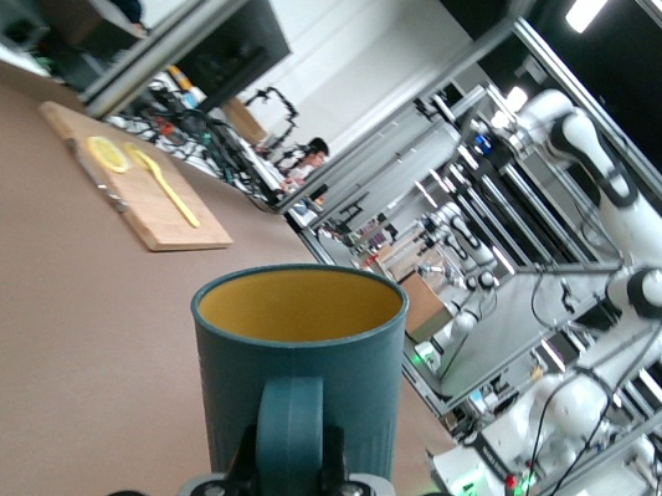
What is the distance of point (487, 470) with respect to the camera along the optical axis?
107.9cm

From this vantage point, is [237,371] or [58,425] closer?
[237,371]

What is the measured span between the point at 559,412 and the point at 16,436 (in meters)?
1.043

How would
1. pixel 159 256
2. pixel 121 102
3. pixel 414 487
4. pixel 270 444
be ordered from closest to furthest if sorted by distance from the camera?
1. pixel 270 444
2. pixel 159 256
3. pixel 121 102
4. pixel 414 487

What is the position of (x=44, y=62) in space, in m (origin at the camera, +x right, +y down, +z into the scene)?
(-0.442, -0.285, 0.742)

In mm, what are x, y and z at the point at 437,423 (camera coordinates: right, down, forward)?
(372, 611, 1653)

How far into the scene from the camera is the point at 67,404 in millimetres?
318

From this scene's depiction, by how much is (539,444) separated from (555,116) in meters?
0.756

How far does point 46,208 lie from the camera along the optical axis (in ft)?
1.545

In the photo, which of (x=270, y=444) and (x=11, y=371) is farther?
(x=11, y=371)

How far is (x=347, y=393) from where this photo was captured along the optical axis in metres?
0.138

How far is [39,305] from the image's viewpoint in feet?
1.189

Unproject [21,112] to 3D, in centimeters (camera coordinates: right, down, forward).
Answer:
(-36.9, -16.1, 57.1)

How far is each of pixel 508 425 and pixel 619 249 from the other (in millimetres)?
492

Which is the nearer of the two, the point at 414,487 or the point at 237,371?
the point at 237,371

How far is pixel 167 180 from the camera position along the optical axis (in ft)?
2.692

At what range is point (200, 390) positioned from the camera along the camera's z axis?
0.478 metres

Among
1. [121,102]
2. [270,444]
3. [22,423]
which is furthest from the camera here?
[121,102]

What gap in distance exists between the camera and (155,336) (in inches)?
18.83

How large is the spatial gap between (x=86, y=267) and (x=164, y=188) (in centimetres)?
33.6

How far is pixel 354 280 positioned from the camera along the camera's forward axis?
0.190 meters

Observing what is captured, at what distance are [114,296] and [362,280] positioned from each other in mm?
357

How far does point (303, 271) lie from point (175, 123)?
3.703 ft
